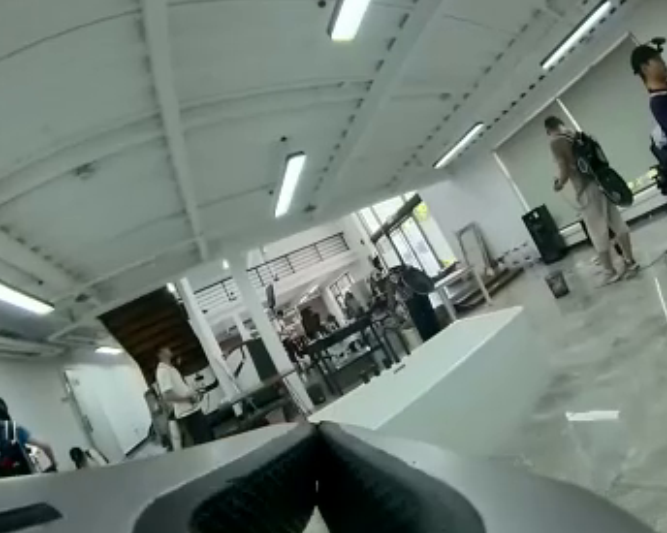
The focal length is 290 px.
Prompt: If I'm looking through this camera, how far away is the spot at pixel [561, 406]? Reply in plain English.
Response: The camera is 4.5ft from the spot at pixel [561, 406].

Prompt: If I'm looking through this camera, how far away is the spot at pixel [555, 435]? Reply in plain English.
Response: The camera is 3.9ft from the spot at pixel [555, 435].

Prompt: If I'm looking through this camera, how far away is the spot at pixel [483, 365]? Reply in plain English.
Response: The camera is 4.9ft from the spot at pixel [483, 365].

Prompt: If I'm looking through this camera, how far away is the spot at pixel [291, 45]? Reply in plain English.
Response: The camera is 6.1ft from the spot at pixel [291, 45].

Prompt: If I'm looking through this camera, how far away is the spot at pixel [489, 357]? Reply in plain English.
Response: The camera is 5.0ft from the spot at pixel [489, 357].

